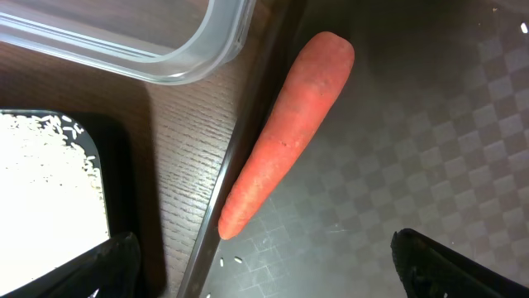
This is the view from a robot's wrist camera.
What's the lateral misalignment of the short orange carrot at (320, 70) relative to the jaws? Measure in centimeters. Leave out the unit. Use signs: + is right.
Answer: 2.8
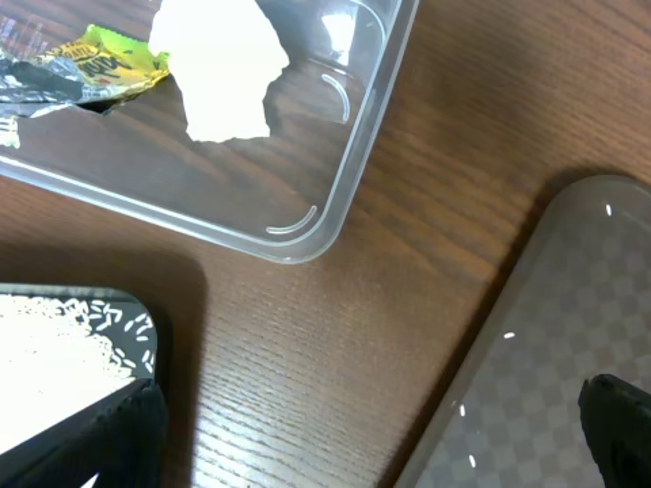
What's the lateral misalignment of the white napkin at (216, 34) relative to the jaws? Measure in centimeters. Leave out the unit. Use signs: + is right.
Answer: -8.0
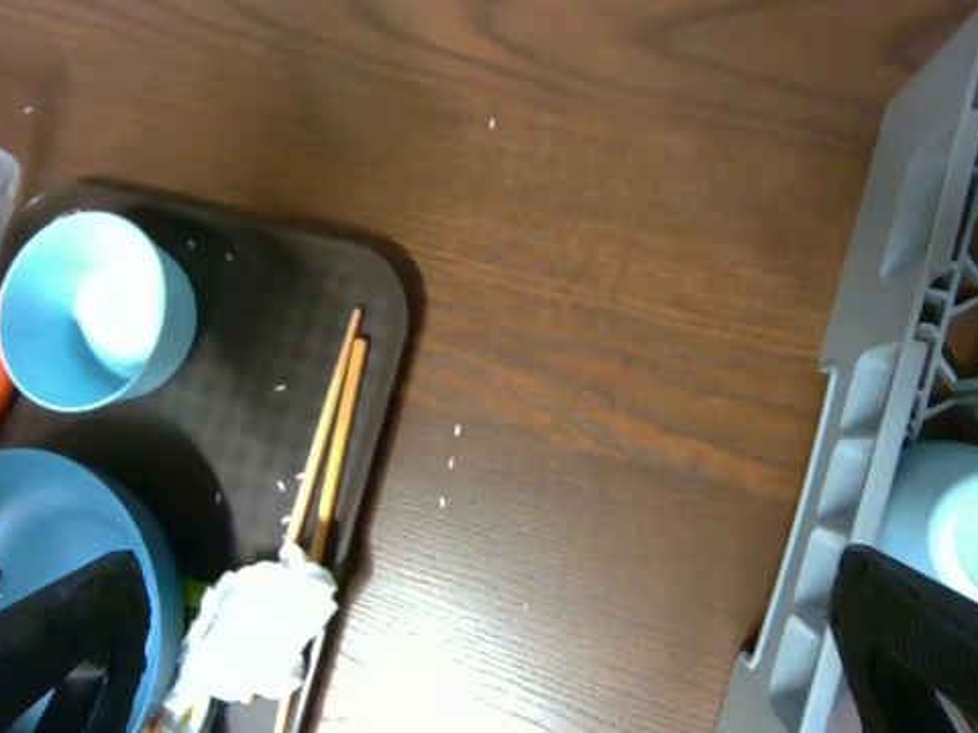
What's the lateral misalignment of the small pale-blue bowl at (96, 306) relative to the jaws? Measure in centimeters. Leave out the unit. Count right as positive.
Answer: -26.8
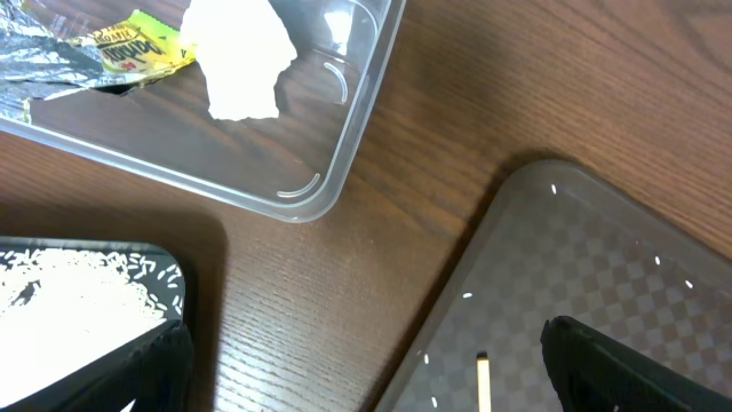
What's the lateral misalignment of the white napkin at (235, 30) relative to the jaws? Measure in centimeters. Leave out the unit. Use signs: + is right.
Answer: -8.0
